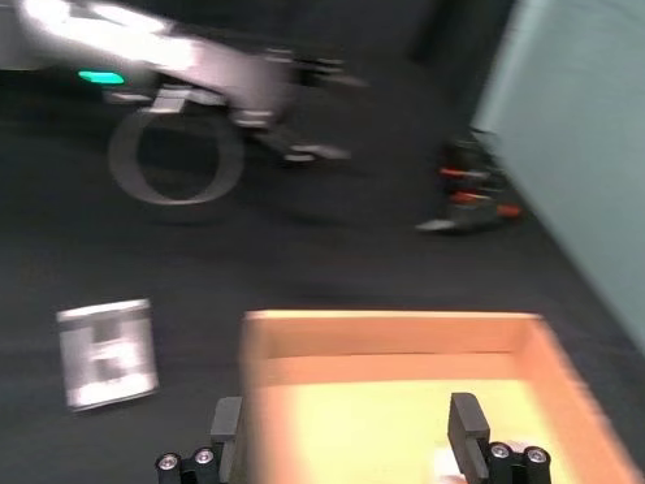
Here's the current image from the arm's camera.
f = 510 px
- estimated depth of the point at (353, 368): 0.346 m
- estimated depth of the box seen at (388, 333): 0.347 m
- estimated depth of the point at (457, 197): 0.522 m
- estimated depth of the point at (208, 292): 0.368 m
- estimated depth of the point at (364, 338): 0.345 m
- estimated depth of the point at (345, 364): 0.347 m
